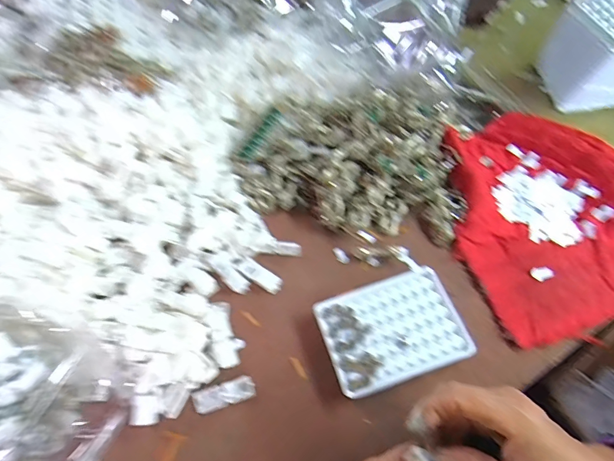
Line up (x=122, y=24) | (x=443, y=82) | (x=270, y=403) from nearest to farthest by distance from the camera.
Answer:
(x=270, y=403), (x=443, y=82), (x=122, y=24)

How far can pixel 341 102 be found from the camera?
54.8 centimetres

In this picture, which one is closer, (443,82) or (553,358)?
(553,358)

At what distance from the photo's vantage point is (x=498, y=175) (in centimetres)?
50.2

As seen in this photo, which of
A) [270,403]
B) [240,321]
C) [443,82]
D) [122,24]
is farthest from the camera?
[122,24]

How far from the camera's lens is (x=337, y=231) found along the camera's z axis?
1.548 feet

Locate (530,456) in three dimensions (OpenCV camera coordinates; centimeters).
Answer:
(14.4, 14.5, 25.6)

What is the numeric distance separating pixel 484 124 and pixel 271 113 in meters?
0.285

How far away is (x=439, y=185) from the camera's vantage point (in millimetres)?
489

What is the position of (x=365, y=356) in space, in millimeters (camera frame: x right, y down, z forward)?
(56, 120, 380)

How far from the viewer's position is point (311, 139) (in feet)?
1.705

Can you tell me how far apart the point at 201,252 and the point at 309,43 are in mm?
354

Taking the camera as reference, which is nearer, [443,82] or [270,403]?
[270,403]

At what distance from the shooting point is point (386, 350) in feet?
1.272

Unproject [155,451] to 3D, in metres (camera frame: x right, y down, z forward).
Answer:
(-0.143, 0.208, 0.376)

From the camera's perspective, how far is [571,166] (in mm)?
465

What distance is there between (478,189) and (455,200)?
34 millimetres

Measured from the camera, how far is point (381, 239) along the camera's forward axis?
1.550ft

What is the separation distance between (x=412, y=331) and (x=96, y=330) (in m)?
0.322

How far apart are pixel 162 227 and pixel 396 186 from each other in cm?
28.8

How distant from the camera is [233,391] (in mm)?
390

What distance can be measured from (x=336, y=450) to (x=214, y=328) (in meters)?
0.167

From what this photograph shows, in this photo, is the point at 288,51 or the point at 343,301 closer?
the point at 343,301
